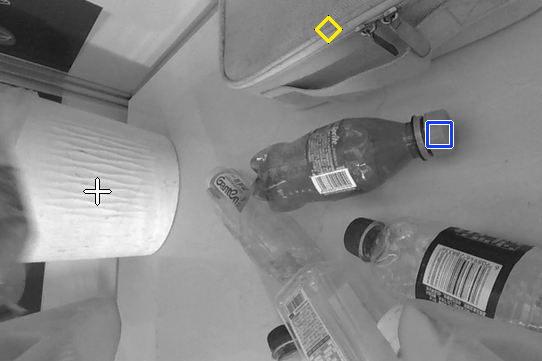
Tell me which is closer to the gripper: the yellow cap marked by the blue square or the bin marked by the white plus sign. The yellow cap.
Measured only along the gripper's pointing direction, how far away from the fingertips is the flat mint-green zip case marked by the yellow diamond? Approx. 18.5 centimeters.
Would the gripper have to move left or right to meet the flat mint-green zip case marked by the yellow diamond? Right.
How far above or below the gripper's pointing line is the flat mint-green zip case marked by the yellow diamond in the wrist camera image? Up: 6.3 centimeters.
